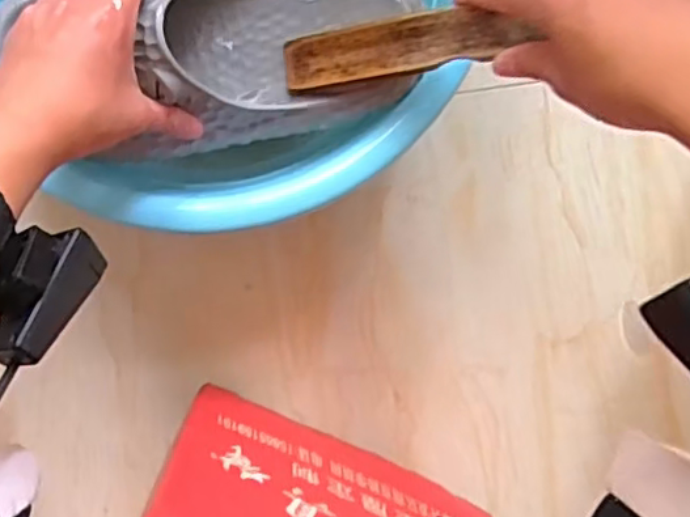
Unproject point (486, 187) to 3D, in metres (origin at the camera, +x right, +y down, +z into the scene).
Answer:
(0.117, -0.061, 0.694)

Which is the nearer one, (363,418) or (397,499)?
(397,499)

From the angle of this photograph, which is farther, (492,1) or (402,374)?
(402,374)

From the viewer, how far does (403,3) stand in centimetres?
50.8

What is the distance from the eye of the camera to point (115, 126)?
432mm

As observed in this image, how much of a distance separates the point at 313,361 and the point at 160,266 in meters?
0.16

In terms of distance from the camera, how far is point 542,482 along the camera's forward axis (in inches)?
28.41

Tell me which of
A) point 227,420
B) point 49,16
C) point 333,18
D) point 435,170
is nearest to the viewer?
point 49,16

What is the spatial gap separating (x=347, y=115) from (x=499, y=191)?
0.22 m

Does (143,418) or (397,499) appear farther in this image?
(143,418)

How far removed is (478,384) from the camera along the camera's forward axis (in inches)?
27.84

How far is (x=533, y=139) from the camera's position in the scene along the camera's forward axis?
0.69m

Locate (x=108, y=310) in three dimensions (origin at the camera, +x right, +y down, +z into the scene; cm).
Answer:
(-20.9, 4.7, 67.7)

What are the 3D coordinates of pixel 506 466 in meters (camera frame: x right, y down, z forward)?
(0.134, 0.177, 0.719)

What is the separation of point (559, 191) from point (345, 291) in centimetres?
19.9

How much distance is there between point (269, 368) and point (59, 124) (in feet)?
1.17

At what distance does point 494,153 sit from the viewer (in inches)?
27.14

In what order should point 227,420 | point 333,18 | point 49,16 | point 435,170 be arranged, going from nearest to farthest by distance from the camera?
point 49,16, point 333,18, point 227,420, point 435,170

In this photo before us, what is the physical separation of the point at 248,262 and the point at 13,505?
1.119 ft

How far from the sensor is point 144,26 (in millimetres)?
443

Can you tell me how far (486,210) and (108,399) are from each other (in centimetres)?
37.0

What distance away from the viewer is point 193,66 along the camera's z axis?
20.55 inches

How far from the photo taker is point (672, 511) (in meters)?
0.39
